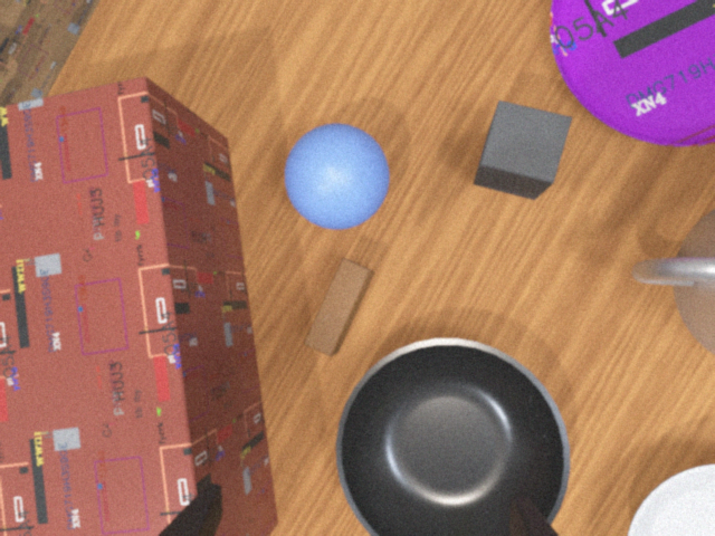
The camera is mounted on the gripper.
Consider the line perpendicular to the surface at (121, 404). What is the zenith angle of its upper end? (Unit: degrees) 0 deg
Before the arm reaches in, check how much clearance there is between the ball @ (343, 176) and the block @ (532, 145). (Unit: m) 0.046m
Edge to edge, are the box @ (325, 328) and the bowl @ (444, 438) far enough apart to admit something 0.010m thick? yes
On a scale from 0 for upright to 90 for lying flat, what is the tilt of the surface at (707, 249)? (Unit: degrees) 2 deg
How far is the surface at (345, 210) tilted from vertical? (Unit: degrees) 37 deg
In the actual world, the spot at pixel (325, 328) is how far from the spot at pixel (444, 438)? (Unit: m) 0.091m
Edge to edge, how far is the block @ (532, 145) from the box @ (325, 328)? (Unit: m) 0.075m
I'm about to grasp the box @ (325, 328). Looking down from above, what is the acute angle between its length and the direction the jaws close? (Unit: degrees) 67 deg
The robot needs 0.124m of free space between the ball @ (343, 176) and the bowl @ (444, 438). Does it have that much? no
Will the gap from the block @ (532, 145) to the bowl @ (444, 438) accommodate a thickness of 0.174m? no
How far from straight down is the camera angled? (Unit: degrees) 8 deg
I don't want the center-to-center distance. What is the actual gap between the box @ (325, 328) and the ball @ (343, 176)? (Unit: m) 0.015m
